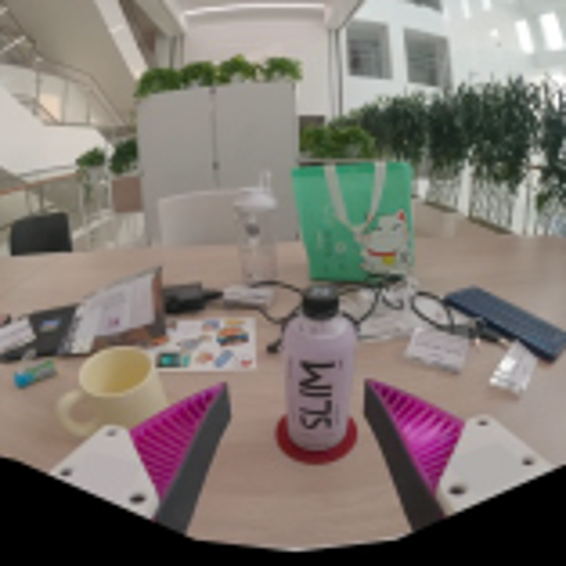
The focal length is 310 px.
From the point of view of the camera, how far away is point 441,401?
1.112 feet

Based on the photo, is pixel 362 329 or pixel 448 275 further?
pixel 448 275

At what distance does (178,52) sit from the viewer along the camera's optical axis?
18.459 feet

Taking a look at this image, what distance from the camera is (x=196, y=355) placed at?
0.46m

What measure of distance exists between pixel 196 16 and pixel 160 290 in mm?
8084

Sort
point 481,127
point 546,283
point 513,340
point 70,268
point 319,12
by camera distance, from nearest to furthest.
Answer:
point 513,340 → point 546,283 → point 70,268 → point 481,127 → point 319,12

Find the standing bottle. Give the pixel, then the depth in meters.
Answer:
(319, 376), 0.260 meters

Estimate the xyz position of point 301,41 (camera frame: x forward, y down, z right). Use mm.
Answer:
(5502, -5380, 336)

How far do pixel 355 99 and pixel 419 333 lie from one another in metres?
6.68

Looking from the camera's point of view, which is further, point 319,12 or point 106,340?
point 319,12

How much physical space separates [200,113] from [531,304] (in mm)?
2876

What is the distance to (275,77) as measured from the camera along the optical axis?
2556mm

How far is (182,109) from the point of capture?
2.49 meters

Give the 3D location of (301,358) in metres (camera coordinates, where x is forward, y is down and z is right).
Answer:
(0.259, 0.064, 0.015)

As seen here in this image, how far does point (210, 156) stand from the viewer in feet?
8.83

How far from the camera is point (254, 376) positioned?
41.9cm

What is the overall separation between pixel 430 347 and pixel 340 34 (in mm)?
7224

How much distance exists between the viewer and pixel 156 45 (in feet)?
18.09
